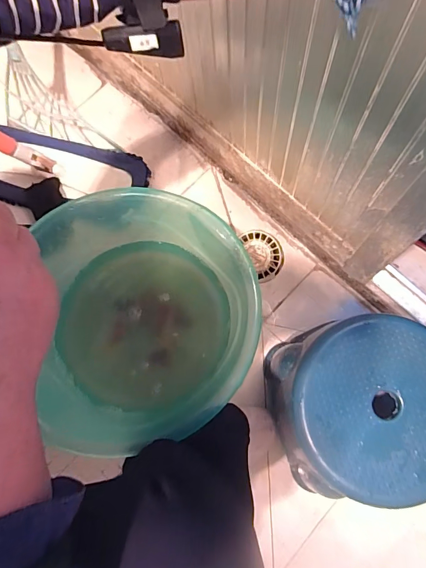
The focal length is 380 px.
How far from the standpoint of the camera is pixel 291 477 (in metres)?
0.628

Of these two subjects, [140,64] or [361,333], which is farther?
[140,64]

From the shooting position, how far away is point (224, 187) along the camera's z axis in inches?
30.71

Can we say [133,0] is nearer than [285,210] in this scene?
Yes

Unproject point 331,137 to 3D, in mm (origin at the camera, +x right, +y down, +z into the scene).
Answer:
(148, -180, 455)

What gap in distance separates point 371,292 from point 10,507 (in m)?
0.628

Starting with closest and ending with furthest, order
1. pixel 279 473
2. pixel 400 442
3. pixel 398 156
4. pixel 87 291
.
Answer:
pixel 398 156
pixel 400 442
pixel 279 473
pixel 87 291

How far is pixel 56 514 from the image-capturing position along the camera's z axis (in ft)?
0.620

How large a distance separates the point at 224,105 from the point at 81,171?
0.314 metres

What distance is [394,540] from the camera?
59.3 centimetres

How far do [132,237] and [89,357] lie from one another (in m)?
0.223

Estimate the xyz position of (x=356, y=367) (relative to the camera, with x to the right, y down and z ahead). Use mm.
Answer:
(186, 107, 467)

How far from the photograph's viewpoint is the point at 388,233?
491 millimetres

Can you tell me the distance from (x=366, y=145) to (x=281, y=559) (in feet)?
2.092

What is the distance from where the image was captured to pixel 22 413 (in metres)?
0.191

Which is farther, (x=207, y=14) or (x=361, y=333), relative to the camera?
(x=207, y=14)

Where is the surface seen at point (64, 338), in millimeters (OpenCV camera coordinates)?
(-248, 94, 684)

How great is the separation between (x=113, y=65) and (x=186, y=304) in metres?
0.529

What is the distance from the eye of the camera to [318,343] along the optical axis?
481 mm

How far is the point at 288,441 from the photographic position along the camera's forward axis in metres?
0.596

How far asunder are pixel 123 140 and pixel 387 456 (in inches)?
29.66

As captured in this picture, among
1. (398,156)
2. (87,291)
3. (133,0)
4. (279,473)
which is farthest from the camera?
(87,291)

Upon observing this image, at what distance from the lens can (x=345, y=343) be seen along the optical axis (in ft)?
1.555
